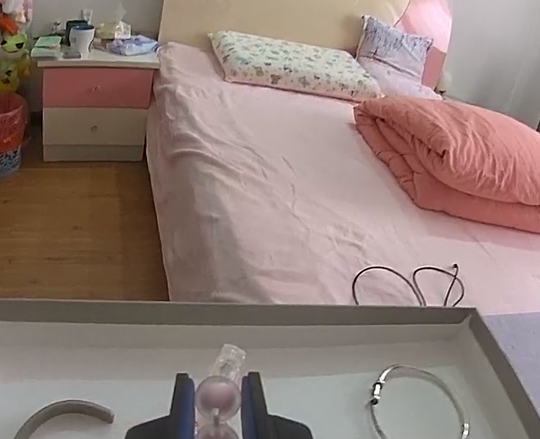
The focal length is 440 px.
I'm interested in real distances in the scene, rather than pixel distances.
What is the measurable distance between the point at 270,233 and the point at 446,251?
462 millimetres

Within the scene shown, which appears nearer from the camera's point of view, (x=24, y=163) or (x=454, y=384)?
(x=454, y=384)

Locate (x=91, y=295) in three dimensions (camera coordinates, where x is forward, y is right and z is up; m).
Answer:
(1.181, -0.511, -0.210)

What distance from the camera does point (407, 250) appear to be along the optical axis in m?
0.978

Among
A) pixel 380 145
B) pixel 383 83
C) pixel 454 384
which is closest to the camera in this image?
pixel 454 384

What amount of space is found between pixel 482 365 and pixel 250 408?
0.235m

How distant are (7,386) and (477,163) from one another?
1.169 metres

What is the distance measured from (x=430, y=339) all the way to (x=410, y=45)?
2.066m

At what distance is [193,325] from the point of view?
0.745 ft

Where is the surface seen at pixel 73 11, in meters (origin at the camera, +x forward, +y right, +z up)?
(1.640, -0.811, 0.938)

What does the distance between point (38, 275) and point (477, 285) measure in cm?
119.9

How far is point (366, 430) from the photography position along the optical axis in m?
0.219

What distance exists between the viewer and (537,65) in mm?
2548

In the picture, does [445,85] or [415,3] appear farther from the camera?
[445,85]

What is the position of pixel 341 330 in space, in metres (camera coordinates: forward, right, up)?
(0.259, 0.044, -0.066)

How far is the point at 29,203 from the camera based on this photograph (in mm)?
1435

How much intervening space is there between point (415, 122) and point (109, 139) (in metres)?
1.175

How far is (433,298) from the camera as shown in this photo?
33.58 inches

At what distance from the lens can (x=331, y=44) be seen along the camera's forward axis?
6.683 ft

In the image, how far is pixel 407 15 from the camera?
2.052 m

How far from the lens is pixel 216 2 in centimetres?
176.7

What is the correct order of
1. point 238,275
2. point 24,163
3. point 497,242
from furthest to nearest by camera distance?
1. point 24,163
2. point 497,242
3. point 238,275

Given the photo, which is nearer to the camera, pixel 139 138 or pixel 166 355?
pixel 166 355
